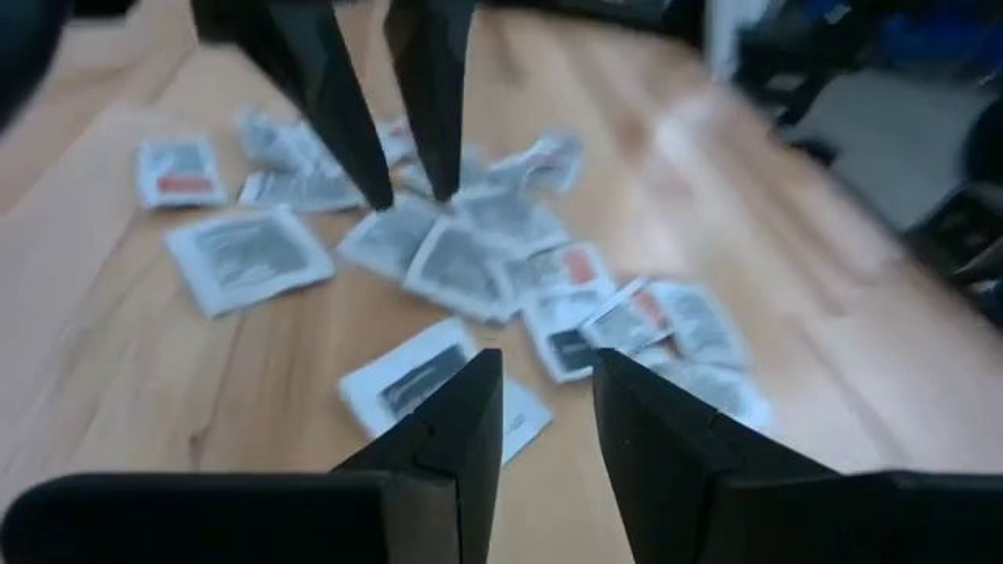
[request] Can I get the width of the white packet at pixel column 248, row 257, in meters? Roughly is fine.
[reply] 0.05 m
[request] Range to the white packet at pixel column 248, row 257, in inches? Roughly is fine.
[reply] 8 in
